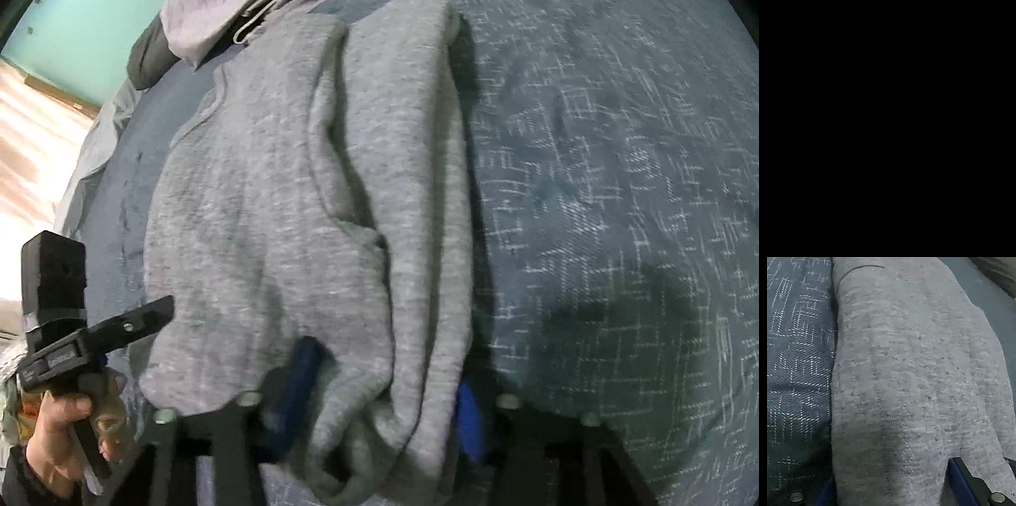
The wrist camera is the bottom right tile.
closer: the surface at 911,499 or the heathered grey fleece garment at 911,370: surface at 911,499
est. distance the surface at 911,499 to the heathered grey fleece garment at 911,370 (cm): 6.6
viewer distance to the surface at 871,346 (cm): 9.9
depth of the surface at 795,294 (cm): 11.8
